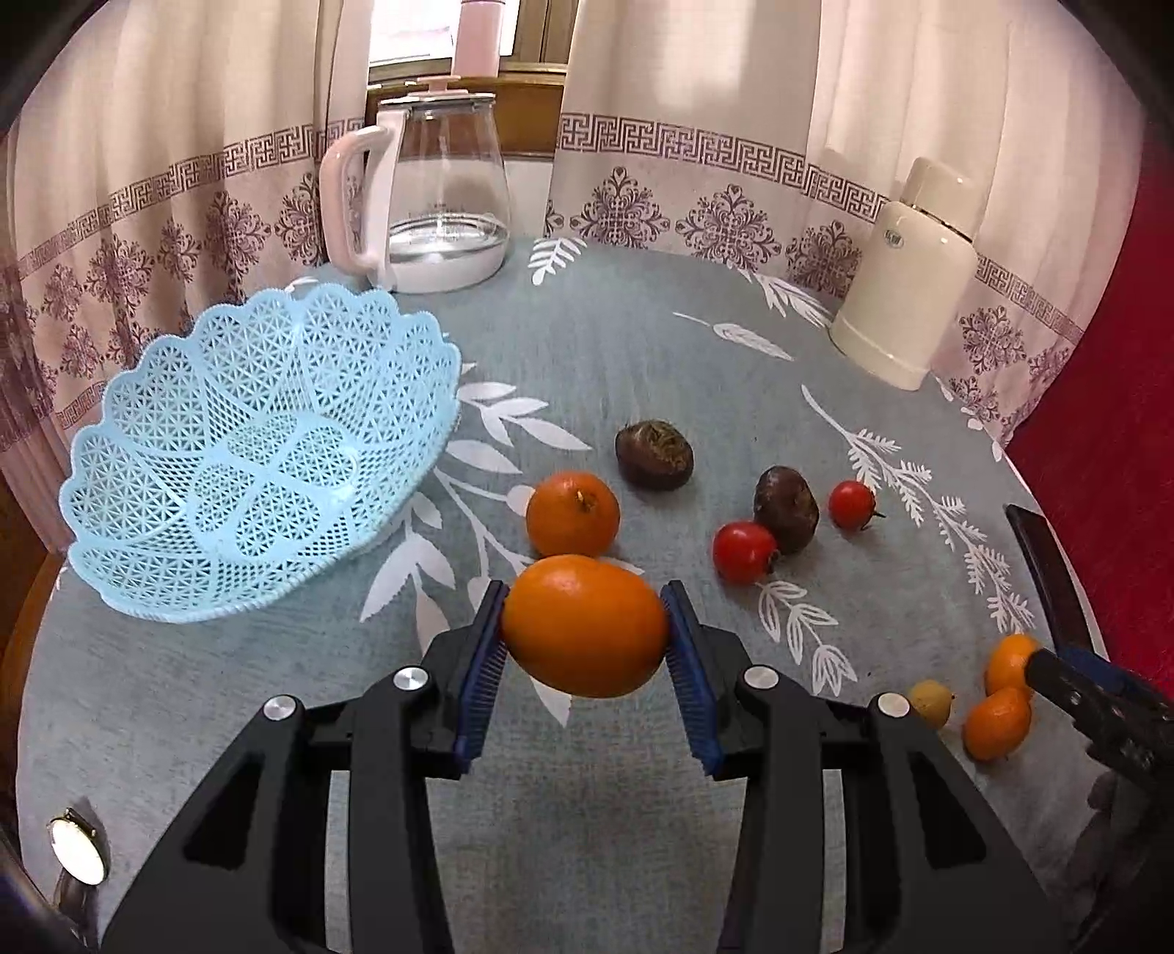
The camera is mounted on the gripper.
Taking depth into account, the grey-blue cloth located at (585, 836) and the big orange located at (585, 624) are 87 mm apart.
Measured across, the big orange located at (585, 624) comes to 40 mm.
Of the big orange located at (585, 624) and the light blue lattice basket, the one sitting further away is the light blue lattice basket.
